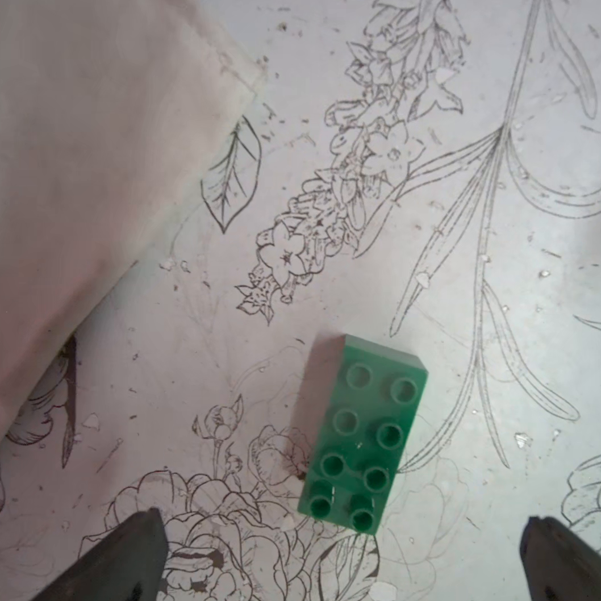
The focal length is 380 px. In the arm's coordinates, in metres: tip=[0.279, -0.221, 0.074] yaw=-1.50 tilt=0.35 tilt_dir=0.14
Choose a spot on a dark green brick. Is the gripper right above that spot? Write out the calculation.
Dark green brick: pixel (364, 435)
Spot straight below the gripper: (350, 454)
Gap right in the picture ≈ 0.004 m
Gap up in the picture ≈ 0.007 m
Picture right, in the arm's axes = (cos(yaw), sin(yaw)) = (cos(-1.50), sin(-1.50)) = (0.071, -0.997)
Picture up, in the arm's axes = (-sin(yaw), cos(yaw)) = (0.997, 0.071)
Move = gap right × picture right + gap up × picture up = 0.004 × (0.071, -0.997) + 0.007 × (0.997, 0.071) = (0.007, -0.003) m
Target = tip + move = (0.279, -0.221) + (0.007, -0.003) = (0.286, -0.224) m
Length of the move = √(0.007² + (-0.003)²) = 0.008 m
Lined up (within 0.02 m)? 0.008 < 0.02, so yes
